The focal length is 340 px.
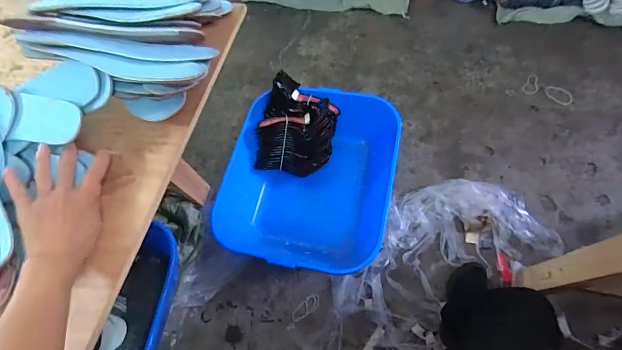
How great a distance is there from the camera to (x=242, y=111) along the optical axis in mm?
1363

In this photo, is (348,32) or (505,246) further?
(348,32)

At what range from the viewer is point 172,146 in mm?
514

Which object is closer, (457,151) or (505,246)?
(505,246)

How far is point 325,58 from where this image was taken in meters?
1.440

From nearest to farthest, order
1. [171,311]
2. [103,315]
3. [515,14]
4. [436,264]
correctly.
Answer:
[103,315], [171,311], [436,264], [515,14]

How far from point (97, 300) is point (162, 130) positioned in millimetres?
246

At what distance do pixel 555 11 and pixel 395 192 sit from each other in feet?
3.332

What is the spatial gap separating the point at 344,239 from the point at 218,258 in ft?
1.339

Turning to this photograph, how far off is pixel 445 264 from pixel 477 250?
10.9 centimetres

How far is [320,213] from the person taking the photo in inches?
46.69

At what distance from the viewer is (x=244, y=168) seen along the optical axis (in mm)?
1143

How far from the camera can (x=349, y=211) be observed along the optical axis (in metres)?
1.176

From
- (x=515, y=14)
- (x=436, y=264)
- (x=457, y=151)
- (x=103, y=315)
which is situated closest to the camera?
(x=103, y=315)

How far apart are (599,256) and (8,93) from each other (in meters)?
1.034

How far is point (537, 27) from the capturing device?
137.1 centimetres

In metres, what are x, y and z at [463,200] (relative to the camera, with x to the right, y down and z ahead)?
(0.482, 0.080, 1.088)

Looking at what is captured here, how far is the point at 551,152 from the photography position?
1181 mm

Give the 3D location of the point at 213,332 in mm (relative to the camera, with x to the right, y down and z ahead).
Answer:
(-298, 477, 1046)

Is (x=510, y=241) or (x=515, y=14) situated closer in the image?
(x=510, y=241)

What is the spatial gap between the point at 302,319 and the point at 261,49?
1160 millimetres

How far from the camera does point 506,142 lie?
1.201 m

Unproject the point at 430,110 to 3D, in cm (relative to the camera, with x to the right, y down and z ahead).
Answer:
(45.5, -24.5, 130.3)
